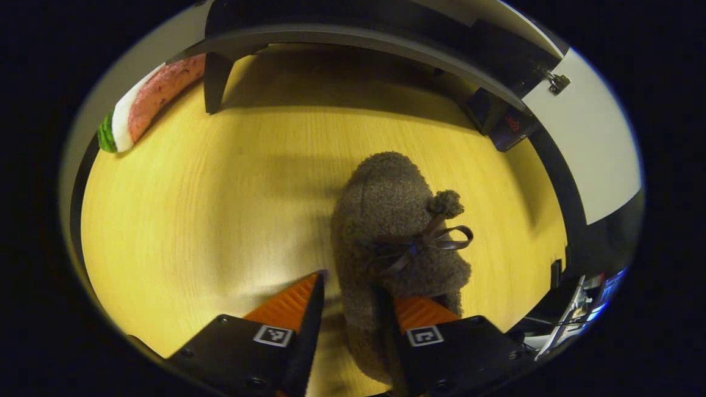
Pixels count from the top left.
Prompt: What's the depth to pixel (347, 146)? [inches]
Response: 7.9 inches

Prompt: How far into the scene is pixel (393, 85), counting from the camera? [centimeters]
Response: 29.1 centimeters

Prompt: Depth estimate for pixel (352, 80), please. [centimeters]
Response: 26.5 centimeters

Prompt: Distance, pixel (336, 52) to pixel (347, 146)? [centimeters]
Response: 32.6 centimeters

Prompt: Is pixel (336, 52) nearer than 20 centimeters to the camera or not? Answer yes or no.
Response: no

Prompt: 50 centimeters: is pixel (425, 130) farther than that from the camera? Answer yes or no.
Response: no

